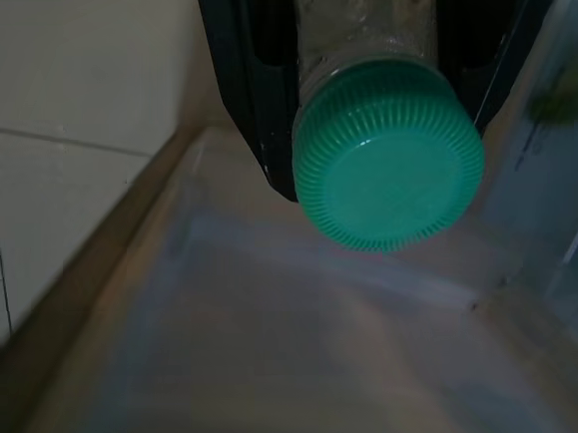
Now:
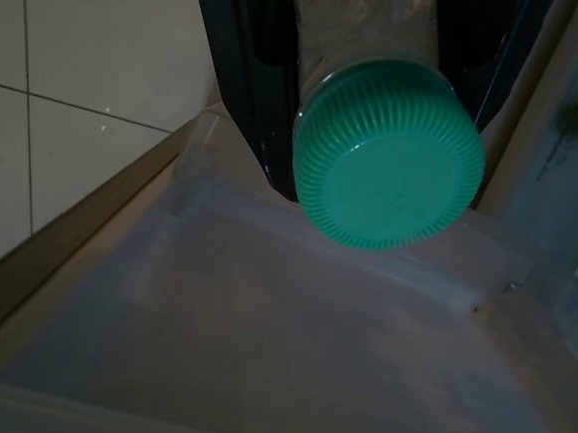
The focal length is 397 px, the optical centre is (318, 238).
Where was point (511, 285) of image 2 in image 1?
[507, 279]
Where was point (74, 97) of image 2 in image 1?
[38, 127]
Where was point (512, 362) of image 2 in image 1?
[516, 355]
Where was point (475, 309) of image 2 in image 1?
[474, 306]
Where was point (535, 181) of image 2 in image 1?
[514, 171]
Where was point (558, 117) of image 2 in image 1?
[530, 107]
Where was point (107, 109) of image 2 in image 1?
[73, 136]
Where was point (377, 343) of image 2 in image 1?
[391, 357]
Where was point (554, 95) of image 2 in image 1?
[524, 86]
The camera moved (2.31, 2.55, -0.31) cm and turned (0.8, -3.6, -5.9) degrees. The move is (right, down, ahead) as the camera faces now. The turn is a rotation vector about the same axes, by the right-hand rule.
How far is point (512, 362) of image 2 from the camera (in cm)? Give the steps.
Match in image 1: (516, 355)
Lens distortion: small
Without the rotation = (516, 355) rotated by (-0.8, 3.6, 5.9) degrees = (535, 387)
Disparity in y = 387 − 362 = 25 px
Pixels from centre = 387 − 238 = 149 px
Depth = (focal length × move down − pixels from centre × move ahead) / disparity = (397 × 2.55 − 149 × (-0.31)) / 25 = (1012.35 − (-46.19)) / 25 = 1058.54 / 25 = 42.3 cm
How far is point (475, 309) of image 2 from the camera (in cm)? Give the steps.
Match in image 1: (474, 306)
Lens distortion: small
Without the rotation = (474, 306) rotated by (-0.8, 3.6, 5.9) degrees = (496, 331)
Disparity in y = 331 − 309 = 22 px
Pixels from centre = 331 − 238 = 93 px
Depth = (focal length × move down − pixels from centre × move ahead) / disparity = (397 × 2.55 − 93 × (-0.31)) / 22 = (1012.35 − (-28.83)) / 22 = 1041.18 / 22 = 47.3 cm
